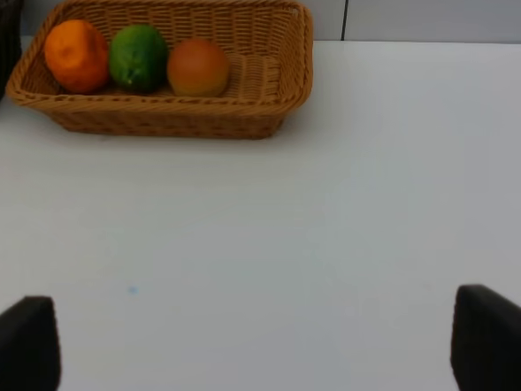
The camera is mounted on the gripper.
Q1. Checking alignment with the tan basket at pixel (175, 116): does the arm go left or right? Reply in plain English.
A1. That's left.

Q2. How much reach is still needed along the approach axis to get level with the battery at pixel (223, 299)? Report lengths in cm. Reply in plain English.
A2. This image doesn't seem to have a battery in it.

